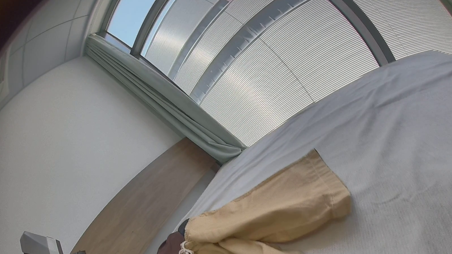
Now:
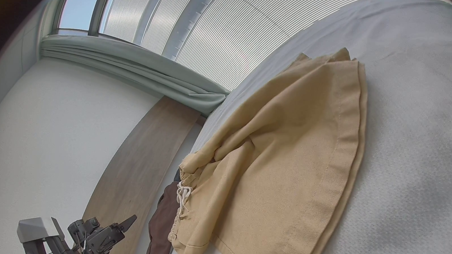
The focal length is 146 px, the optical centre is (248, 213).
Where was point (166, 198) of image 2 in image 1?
[167, 247]
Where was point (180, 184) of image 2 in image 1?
[183, 245]
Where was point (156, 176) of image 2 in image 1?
[162, 214]
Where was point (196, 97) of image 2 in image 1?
[214, 146]
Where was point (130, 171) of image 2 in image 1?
[139, 202]
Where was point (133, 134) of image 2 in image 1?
[149, 168]
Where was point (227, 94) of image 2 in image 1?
[243, 149]
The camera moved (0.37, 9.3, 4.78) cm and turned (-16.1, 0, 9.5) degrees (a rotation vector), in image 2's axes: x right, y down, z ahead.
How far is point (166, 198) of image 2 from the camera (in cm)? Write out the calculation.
Same point in image 1: (167, 247)
Lens distortion: too large to triangulate
Depth by eye ≈ 50.3 cm
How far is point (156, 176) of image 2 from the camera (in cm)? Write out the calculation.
Same point in image 1: (162, 214)
Lens distortion: too large to triangulate
Depth by eye ≈ 88.3 cm
